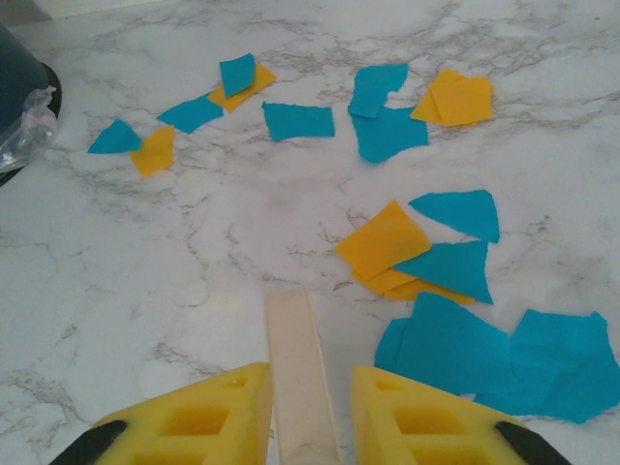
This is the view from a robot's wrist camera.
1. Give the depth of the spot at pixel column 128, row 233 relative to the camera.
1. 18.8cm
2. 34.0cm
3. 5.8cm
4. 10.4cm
2
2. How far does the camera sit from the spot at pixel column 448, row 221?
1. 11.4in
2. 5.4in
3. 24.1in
1
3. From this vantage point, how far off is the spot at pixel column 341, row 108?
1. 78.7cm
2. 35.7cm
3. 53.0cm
2
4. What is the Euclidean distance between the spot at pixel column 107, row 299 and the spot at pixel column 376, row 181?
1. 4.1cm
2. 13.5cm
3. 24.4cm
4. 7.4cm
3
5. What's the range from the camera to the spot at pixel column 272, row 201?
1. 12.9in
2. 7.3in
1
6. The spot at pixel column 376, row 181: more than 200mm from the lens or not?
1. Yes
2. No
1
